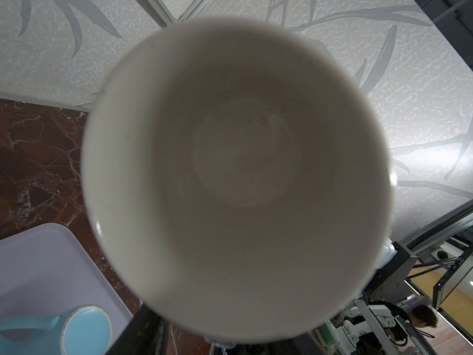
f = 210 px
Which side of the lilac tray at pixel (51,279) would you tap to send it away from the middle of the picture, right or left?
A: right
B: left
A
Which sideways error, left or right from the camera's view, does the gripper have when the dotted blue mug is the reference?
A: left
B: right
B
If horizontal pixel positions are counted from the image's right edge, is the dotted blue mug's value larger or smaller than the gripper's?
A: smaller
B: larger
B
